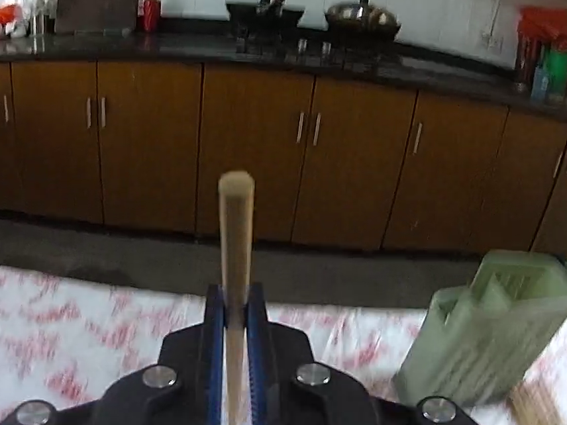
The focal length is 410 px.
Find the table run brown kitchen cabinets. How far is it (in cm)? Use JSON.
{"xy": [257, 157], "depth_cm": 144.5}
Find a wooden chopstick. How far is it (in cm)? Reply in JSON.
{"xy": [235, 223], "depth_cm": 9.2}
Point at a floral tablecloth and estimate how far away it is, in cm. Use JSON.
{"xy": [25, 349], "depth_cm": 34.1}
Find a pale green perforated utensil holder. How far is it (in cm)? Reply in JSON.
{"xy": [495, 335], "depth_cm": 25.2}
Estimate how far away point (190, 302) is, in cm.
43.5
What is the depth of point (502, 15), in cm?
160.4
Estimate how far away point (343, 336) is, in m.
0.403
